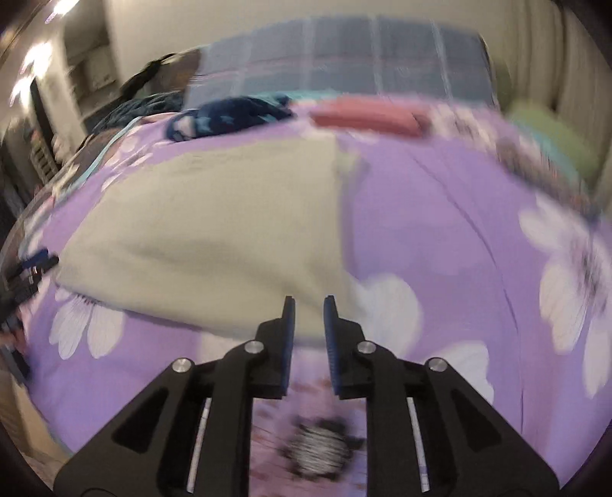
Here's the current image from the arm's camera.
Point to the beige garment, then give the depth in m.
206,236, 0.22 m
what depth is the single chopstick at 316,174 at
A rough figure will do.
I'd need a view that shows the single chopstick, and this one doesn't.
